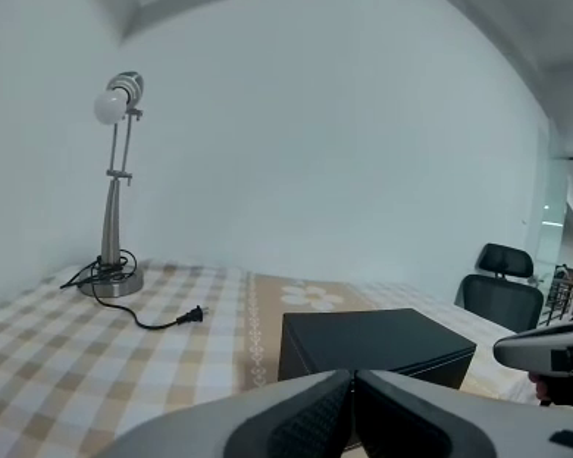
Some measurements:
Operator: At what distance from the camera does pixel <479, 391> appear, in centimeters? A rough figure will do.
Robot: 19 centimeters.
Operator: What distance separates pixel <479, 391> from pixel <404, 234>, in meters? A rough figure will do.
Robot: 0.70 meters.
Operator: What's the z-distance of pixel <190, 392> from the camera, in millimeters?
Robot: 214 millimeters.
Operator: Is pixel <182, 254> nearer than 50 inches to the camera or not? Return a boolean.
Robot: True
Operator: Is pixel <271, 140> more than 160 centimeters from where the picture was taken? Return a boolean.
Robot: False
